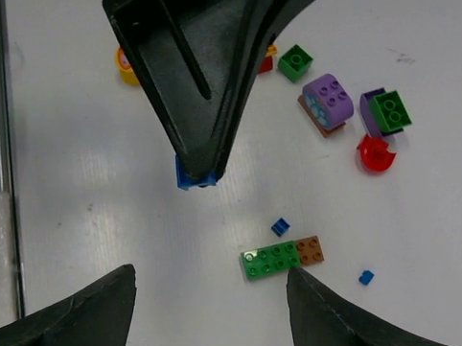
> If the small blue plastic brick at column 280, row 226 were pushed toward the right edge of the photo, would it get horizontally farther from the tiny blue lego at column 184, row 183?
yes
> If a depth image from this camera shows near things brighter, would the small blue plastic brick at column 280, row 226 appear darker than the tiny blue lego at column 184, row 183?
yes
> Dragging a cursor across the photo from the right edge to the left edge, which would it pass first, the small blue plastic brick at column 280, row 226 or the tiny blue lego at column 184, row 183?
the small blue plastic brick
> If an ultrasonic sensor beside the lens pinged both, which echo would return last: the small blue plastic brick at column 280, row 226 or the tiny blue lego at column 184, row 183?
the small blue plastic brick
